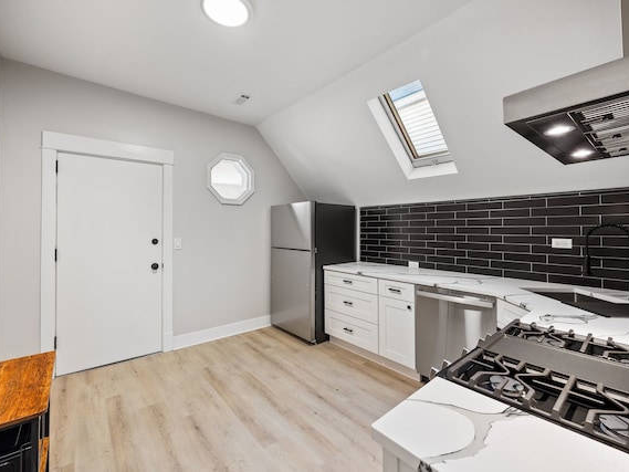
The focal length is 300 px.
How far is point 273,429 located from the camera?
193 cm

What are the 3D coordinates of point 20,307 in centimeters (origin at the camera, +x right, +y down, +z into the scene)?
(-235, 57, 235)

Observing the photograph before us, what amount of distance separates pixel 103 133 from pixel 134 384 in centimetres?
222

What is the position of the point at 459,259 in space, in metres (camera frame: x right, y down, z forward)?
(1.39, 0.22, 2.95)

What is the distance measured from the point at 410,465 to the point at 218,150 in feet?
11.4

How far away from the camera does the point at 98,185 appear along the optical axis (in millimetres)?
2701

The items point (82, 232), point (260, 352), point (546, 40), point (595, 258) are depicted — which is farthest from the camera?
point (260, 352)

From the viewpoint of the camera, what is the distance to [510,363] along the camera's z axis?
2.94ft

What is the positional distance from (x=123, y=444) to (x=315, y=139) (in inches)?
120

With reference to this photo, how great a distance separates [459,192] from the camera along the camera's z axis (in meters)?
2.91

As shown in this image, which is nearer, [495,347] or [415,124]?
[495,347]

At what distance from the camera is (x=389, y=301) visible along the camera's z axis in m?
2.72

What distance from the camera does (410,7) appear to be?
1.78 meters

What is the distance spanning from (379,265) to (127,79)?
3.07 m

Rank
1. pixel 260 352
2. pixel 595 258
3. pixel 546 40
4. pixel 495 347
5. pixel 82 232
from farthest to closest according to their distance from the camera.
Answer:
pixel 260 352 > pixel 82 232 > pixel 595 258 > pixel 546 40 > pixel 495 347

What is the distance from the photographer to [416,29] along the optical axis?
6.44 ft

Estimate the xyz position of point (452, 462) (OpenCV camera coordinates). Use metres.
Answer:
(0.22, 0.36, 0.48)

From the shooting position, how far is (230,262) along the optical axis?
355 cm

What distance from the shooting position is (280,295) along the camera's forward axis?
3728mm

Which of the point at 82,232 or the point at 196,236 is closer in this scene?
the point at 82,232

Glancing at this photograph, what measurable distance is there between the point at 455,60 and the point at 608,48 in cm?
75

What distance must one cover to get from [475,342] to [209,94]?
123 inches

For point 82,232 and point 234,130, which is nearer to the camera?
point 82,232
